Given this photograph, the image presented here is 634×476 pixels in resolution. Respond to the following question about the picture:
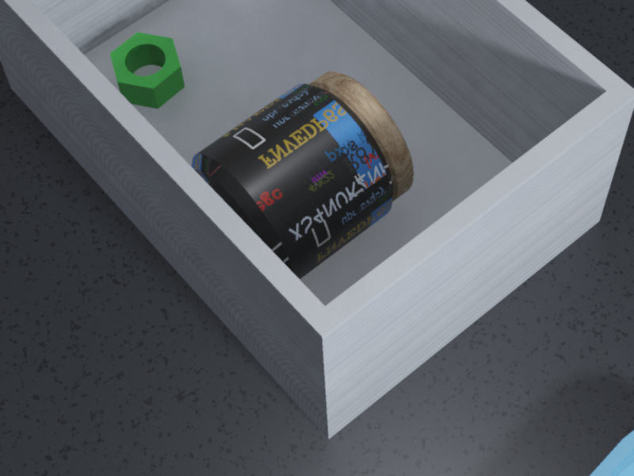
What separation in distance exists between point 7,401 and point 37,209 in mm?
120

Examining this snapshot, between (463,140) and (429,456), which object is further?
(463,140)

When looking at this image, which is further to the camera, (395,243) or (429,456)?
(395,243)

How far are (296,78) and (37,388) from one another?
9.55 inches

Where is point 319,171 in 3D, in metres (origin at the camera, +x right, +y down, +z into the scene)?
(0.001, -0.033, 0.652)

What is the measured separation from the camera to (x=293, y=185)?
2.124ft

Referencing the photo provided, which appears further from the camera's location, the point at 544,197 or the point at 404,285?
the point at 544,197

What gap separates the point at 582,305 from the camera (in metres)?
0.701

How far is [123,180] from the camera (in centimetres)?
69.3

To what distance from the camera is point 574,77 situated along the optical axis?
0.641m

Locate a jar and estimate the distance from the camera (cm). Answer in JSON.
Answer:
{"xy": [311, 169], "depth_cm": 65.1}

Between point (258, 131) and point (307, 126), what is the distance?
2.6cm

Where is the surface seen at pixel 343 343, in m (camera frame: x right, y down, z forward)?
(0.012, 0.048, 0.586)

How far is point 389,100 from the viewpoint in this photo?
771 mm

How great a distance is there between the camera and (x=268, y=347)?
653 mm

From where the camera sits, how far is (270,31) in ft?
2.627

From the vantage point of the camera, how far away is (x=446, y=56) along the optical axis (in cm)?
73.4

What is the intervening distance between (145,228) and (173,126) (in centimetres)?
7.7
